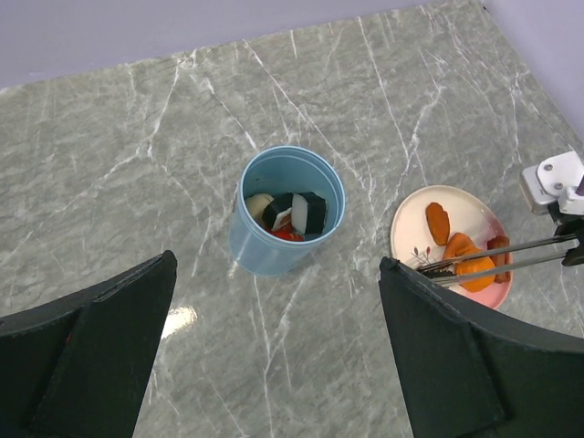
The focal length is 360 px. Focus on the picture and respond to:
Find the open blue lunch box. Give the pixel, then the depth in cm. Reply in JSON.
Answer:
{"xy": [274, 246], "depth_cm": 34.8}

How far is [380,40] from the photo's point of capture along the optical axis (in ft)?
2.201

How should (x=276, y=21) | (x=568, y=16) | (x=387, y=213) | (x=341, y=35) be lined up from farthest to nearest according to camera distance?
(x=568, y=16) → (x=341, y=35) → (x=276, y=21) → (x=387, y=213)

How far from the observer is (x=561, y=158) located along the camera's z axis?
12.13 inches

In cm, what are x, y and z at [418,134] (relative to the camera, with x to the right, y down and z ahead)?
(22.1, -15.0, 61.6)

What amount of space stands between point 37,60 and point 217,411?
50.3 cm

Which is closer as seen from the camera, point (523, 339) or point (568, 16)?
point (523, 339)

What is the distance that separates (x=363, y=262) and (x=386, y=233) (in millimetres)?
62

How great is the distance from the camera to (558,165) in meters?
0.306

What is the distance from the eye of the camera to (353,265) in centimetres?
50.7

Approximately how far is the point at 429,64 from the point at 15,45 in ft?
2.167

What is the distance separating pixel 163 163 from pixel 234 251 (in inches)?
6.25

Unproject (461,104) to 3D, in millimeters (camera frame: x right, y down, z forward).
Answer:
(320, -219, 666)

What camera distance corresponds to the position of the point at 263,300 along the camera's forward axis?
1.514ft

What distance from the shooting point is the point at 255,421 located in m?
0.413

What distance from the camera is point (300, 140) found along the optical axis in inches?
21.87

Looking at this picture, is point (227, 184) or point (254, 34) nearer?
point (227, 184)

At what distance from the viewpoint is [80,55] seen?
48.9cm
